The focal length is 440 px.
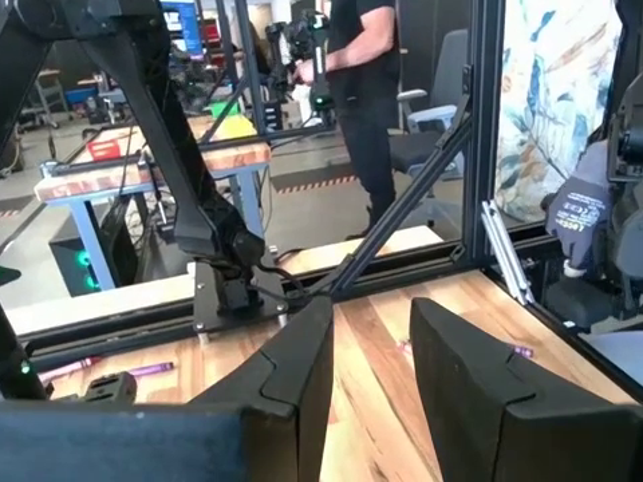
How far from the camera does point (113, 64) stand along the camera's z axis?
41.2cm

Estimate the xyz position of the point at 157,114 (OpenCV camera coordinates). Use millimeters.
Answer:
(-166, -128, 446)

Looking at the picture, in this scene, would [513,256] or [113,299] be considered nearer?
[513,256]

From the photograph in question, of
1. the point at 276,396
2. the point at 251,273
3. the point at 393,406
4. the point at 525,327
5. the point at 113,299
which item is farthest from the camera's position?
the point at 113,299

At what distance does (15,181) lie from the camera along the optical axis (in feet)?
15.963

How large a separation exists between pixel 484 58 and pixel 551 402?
570 mm

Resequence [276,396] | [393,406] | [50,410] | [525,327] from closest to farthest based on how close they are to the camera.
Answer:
[50,410], [276,396], [393,406], [525,327]

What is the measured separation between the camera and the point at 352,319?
1.929ft

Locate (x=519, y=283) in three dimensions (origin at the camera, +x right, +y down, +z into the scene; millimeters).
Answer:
(271, 58, 582)

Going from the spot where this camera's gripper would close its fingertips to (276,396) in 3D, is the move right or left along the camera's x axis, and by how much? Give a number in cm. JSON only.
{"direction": "left", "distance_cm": 2.0}

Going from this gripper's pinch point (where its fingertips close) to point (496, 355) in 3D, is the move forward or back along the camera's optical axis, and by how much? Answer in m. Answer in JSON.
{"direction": "back", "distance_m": 0.037}

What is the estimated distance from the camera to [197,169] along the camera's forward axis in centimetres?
50.5

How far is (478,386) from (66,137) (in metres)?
6.269

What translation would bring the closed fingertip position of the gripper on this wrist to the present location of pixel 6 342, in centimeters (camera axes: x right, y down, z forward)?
(-25.3, 5.7, 22.6)

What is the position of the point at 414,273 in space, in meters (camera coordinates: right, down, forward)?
(0.139, 0.049, 0.643)

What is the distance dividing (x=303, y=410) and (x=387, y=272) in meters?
0.606

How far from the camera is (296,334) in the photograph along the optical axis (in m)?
0.082

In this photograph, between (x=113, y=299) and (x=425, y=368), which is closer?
(x=425, y=368)

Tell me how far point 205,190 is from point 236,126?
139.9 centimetres

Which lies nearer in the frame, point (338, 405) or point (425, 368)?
point (425, 368)

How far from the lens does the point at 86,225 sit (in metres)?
1.529

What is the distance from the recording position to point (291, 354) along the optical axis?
7.3cm

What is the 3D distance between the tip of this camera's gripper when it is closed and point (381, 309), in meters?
0.501

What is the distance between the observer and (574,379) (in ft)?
1.456

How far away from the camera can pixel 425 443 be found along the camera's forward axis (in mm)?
398

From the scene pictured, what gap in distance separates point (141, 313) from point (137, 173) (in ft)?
3.397

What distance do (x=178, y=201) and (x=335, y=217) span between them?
258.8 centimetres
